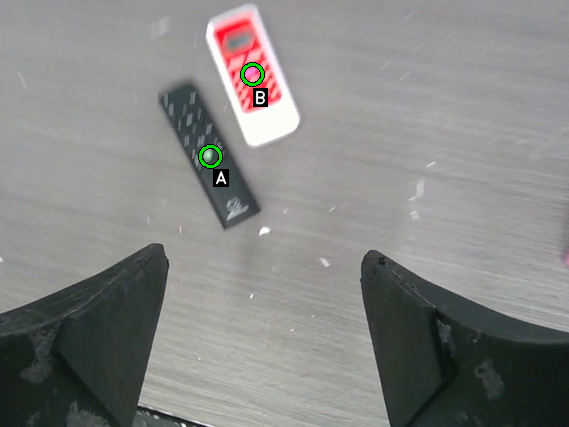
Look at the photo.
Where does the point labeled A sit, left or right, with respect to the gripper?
Left

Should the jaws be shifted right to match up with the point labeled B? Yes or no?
No

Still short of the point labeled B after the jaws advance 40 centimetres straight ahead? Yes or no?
No

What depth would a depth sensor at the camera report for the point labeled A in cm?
Approximately 37.0 centimetres

